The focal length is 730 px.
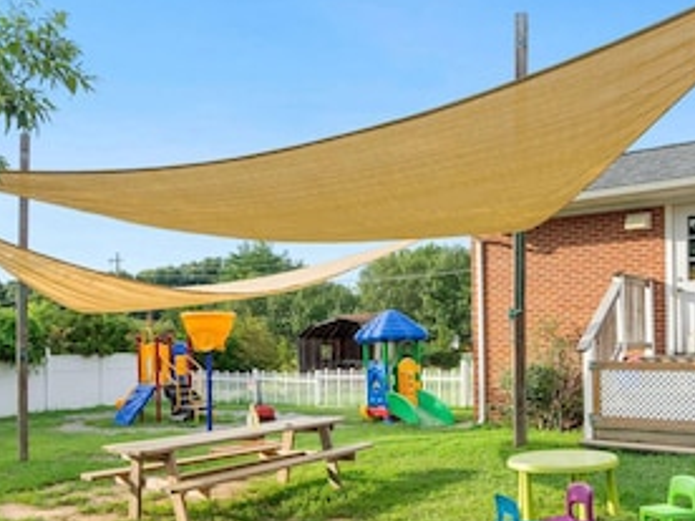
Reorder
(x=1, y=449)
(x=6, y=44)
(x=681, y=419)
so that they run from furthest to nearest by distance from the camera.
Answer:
1. (x=1, y=449)
2. (x=681, y=419)
3. (x=6, y=44)

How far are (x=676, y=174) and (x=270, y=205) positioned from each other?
6264mm

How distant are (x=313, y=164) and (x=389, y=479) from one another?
3623 millimetres

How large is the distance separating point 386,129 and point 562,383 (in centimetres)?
680

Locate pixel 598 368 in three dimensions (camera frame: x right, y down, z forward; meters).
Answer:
(2.92, 1.27, 8.24)

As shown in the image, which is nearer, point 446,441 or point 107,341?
point 446,441

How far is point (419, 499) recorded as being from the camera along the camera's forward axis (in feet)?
19.9

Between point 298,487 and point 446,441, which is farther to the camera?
point 446,441

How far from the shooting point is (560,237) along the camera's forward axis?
1071cm

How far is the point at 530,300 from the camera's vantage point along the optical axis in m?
11.0

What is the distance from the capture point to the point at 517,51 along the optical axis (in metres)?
8.00

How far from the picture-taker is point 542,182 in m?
5.25

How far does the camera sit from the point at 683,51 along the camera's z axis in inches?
141

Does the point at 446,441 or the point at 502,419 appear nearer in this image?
the point at 446,441

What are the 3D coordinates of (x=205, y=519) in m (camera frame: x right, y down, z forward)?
(-1.13, 2.09, 5.77)

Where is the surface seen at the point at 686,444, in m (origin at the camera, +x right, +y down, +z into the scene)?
(3.64, 1.97, 7.44)

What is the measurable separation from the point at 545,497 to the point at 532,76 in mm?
3675

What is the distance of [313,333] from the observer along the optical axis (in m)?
35.2

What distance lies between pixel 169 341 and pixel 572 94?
1380cm

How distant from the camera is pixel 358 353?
36.3 metres

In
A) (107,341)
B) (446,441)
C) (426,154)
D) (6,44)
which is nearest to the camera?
(6,44)

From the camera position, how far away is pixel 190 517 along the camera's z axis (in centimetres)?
587

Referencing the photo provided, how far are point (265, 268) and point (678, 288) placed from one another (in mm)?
45425
